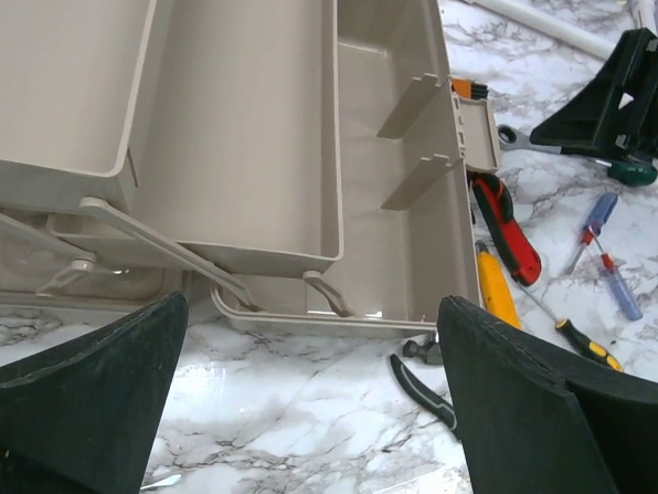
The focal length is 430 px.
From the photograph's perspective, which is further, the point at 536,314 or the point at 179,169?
the point at 536,314

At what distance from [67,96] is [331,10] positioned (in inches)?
8.76

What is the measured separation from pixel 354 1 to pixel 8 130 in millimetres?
440

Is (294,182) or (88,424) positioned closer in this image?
(88,424)

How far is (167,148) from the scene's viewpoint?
293 millimetres

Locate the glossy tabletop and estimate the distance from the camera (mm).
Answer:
[307, 412], 390 mm

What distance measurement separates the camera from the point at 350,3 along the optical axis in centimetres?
53.2

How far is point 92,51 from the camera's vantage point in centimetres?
24.9

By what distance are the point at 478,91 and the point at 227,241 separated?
481 mm

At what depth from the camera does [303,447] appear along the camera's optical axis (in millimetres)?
378

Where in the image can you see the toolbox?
(251,147)

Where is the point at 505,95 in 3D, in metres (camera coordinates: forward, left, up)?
(0.629, -0.257, 0.221)

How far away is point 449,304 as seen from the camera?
13.5 centimetres

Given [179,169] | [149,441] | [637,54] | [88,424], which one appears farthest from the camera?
[637,54]

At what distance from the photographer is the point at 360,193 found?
49.3 centimetres

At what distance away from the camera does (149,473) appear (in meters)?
0.342

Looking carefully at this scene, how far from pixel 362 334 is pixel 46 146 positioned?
0.956 ft

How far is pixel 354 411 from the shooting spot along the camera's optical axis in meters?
0.401

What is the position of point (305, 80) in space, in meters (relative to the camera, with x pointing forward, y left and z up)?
(0.350, 0.019, 0.135)
